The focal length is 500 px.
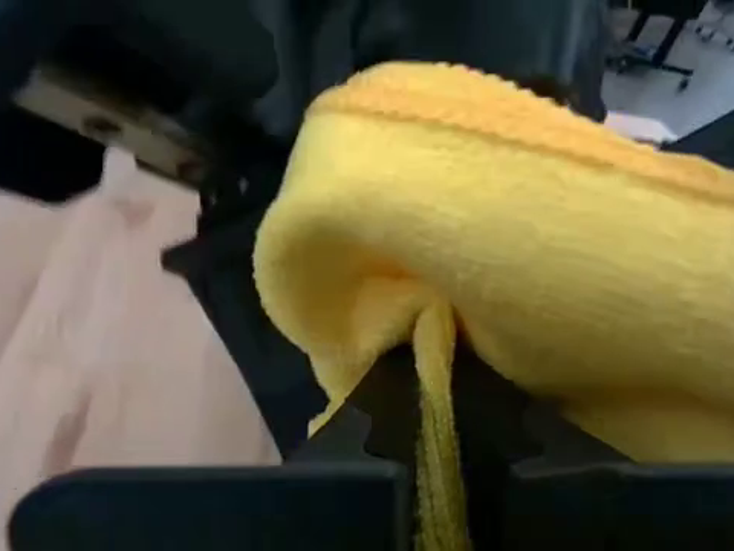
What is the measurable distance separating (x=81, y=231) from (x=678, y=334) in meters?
0.298

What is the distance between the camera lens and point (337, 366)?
9.4cm

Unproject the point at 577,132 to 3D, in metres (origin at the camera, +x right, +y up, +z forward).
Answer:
(0.034, 0.023, 0.079)

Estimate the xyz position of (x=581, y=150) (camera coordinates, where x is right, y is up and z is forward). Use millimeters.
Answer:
(34, 20, 77)

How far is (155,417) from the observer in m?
0.214

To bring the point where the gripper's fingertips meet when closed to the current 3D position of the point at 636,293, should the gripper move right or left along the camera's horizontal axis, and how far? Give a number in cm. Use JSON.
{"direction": "right", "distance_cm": 2.7}

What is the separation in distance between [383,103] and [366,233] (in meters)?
0.021

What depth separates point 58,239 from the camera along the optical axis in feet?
0.901

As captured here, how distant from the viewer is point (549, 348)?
0.077 m

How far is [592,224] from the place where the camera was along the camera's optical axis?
7.4 centimetres

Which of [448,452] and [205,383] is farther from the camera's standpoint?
[205,383]

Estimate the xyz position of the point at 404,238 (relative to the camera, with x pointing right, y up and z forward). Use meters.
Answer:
(0.006, 0.006, 0.077)

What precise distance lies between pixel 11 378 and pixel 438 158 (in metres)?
0.221

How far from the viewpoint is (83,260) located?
268mm

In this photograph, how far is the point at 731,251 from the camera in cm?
7.5

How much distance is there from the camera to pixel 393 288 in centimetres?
8.5

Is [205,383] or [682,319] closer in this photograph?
[682,319]

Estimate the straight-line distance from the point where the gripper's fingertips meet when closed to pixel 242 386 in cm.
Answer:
14.8

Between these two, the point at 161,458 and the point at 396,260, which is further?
the point at 161,458

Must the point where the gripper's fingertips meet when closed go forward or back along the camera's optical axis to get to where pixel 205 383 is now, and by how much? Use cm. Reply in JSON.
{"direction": "forward", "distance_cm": 12.2}

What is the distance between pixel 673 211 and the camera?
76 millimetres

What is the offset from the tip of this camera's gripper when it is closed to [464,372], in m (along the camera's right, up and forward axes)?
(0.003, 0.003, -0.026)

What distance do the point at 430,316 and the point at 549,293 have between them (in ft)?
0.065

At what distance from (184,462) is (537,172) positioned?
0.187 metres

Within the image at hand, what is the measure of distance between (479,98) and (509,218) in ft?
0.070
